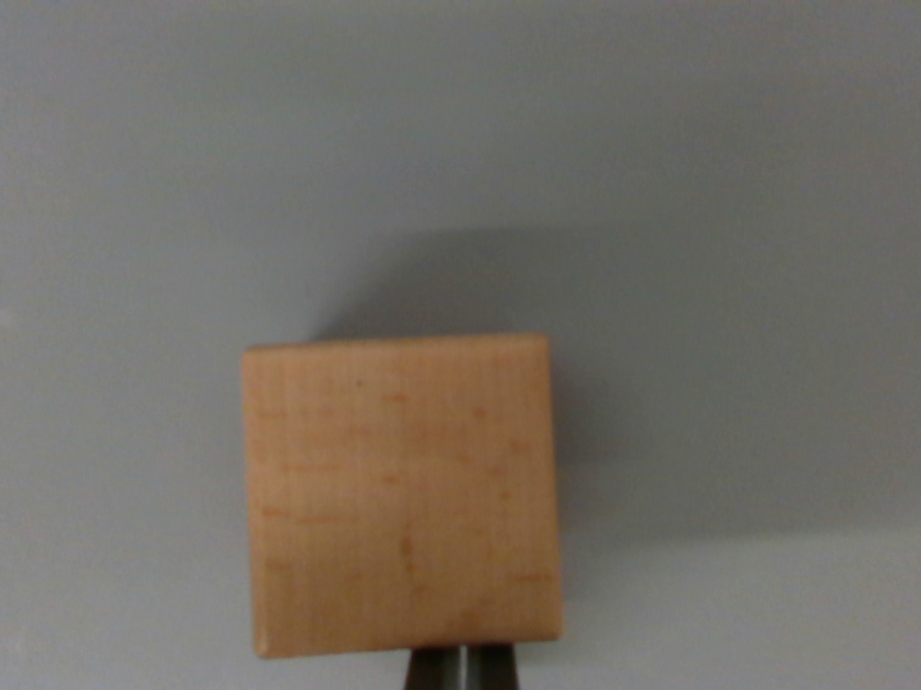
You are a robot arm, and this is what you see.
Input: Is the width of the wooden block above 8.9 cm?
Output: no
